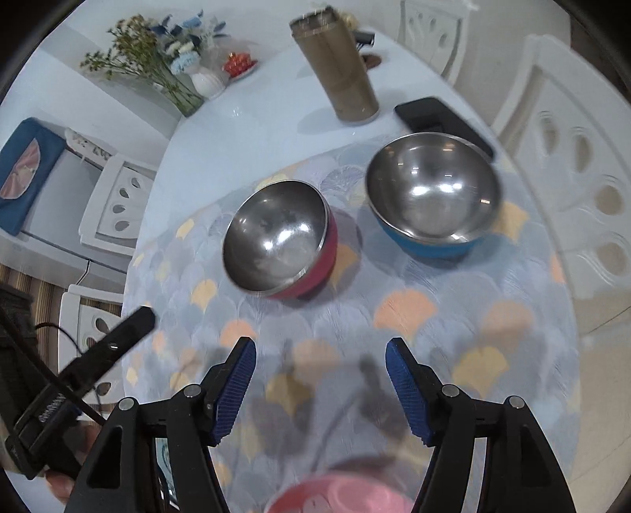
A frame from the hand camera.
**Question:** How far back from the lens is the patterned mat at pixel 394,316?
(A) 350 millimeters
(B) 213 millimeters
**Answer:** B

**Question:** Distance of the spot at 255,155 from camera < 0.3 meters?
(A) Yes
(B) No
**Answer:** B

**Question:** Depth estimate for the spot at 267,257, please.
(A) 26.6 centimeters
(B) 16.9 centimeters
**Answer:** A

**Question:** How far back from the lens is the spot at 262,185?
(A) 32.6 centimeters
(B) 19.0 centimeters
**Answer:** A

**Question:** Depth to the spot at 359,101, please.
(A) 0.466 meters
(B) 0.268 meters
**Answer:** B

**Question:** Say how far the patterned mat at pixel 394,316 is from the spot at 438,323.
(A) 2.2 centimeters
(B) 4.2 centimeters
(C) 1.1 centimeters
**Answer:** B

